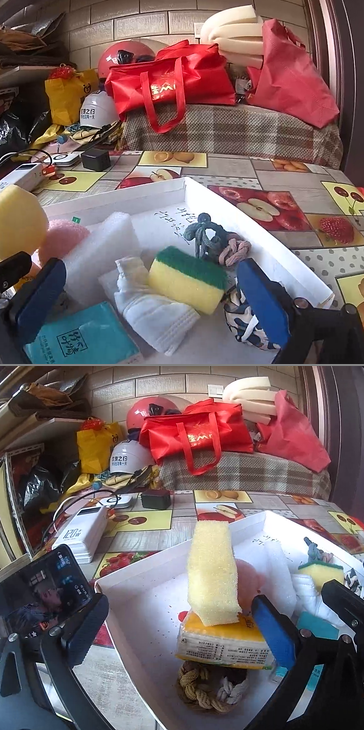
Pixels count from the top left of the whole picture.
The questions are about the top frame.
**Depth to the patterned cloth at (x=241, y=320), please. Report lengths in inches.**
4.8 in

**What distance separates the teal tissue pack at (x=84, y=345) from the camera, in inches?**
3.5 in

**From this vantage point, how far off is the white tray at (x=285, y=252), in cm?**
15.8 cm

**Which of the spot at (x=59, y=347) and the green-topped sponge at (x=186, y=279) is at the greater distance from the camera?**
The green-topped sponge at (x=186, y=279)

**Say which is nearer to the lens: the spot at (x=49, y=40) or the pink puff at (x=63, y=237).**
The pink puff at (x=63, y=237)

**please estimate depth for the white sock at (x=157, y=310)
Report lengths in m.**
0.117 m

